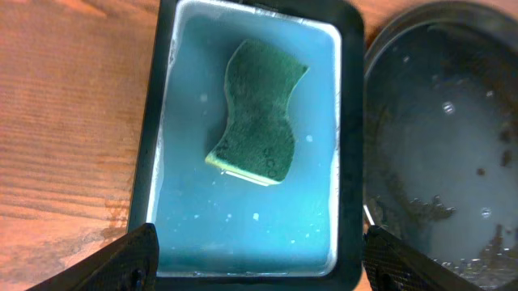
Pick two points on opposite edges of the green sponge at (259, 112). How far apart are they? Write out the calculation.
Actual span ≈ 12.0 cm
Endpoints: (244, 178), (274, 47)
Apparent span = √((274 − 244)² + (178 − 47)²) = 134 px
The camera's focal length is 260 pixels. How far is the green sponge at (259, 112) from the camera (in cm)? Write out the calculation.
Distance from the camera = focal length × actual span / apparent span = 260 × 12.0 / 134 = 23.3 cm
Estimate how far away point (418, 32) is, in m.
0.315
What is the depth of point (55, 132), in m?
0.214
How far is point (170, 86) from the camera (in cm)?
23.7
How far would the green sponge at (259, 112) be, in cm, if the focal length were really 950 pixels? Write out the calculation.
Distance from the camera = focal length × actual span / apparent span = 950 × 12.0 / 134 = 85.1 cm
